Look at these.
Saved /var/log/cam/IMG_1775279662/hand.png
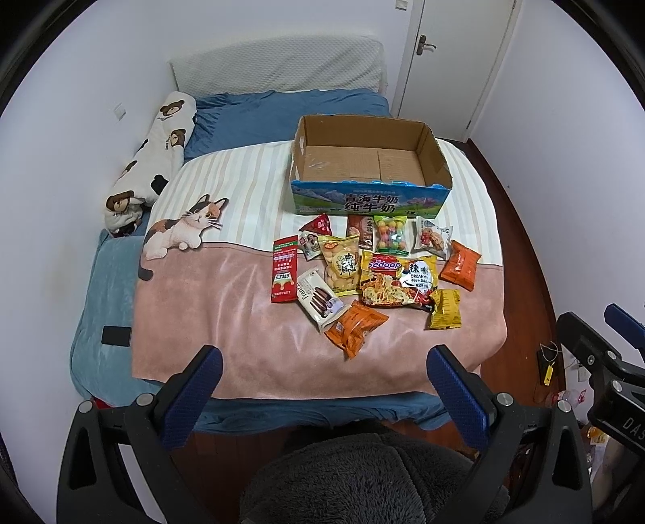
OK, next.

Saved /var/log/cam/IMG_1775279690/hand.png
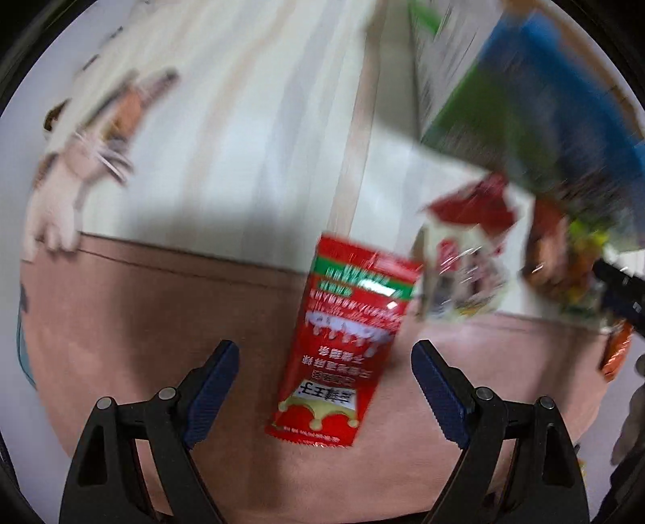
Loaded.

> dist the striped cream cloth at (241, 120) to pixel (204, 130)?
0.8 inches
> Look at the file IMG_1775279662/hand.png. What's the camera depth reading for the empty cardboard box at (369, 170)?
23.2 inches
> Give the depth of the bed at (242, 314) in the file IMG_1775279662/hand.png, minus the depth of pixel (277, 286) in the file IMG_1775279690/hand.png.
13.9 inches
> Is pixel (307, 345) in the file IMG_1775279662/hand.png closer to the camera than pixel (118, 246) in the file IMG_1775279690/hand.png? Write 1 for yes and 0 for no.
0
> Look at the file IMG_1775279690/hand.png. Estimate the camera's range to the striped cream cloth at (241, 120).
4.3 inches
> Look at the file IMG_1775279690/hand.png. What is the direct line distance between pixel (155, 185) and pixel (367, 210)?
4.6 inches
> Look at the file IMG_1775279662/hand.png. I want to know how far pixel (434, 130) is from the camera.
73.3 inches
